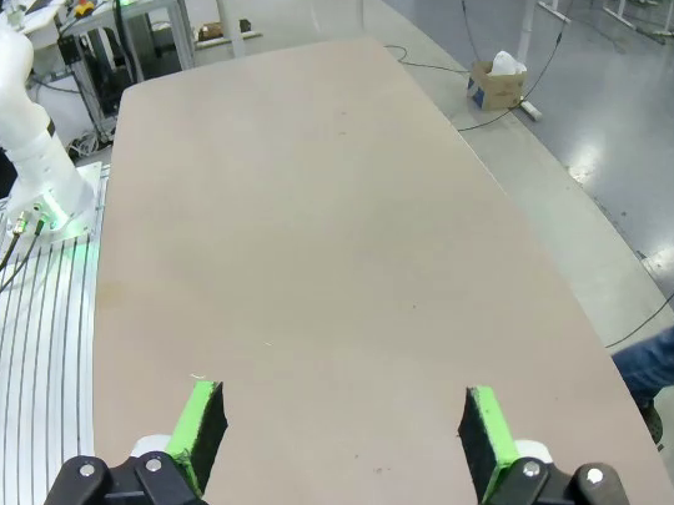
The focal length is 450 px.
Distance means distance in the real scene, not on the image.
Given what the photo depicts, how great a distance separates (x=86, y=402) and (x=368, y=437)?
0.450m

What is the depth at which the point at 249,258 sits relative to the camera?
0.577 meters

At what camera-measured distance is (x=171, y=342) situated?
1.642ft

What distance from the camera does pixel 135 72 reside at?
2.245 meters

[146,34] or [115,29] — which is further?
[146,34]

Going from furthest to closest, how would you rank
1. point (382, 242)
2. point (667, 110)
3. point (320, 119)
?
point (667, 110)
point (320, 119)
point (382, 242)

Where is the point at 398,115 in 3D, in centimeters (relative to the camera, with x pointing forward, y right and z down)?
(77.0, 11.2, -24.5)

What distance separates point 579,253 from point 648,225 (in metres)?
0.504

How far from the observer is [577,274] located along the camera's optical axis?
1.656 metres

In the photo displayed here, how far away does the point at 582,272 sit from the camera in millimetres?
1660

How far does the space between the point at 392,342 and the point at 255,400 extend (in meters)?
0.165

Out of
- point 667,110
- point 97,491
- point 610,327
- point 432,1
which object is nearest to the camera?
point 97,491

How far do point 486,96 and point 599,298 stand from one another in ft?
4.126

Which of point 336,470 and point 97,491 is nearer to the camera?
point 97,491

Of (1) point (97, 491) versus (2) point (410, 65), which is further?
(2) point (410, 65)

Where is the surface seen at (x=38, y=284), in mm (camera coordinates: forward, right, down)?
(733, -579, 62)

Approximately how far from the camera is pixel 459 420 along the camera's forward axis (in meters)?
0.432

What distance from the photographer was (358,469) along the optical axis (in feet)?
1.328

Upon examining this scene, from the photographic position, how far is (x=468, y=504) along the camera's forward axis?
375 mm

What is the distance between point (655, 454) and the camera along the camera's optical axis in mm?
378

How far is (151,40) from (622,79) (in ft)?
11.078

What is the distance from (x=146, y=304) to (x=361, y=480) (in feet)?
1.116

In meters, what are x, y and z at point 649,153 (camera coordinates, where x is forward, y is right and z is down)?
(2.132, 1.833, -0.575)
